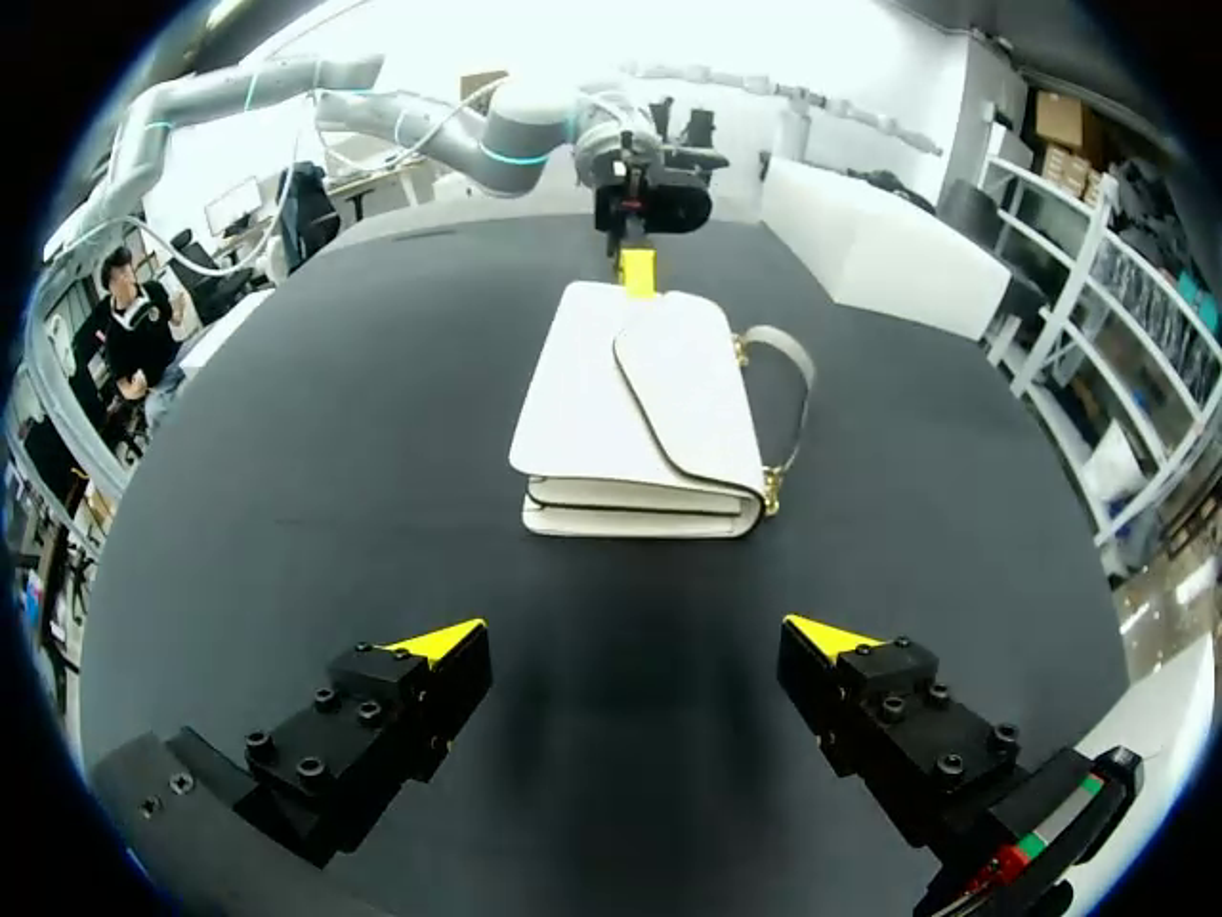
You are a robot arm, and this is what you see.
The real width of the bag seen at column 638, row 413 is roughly 0.13 m.
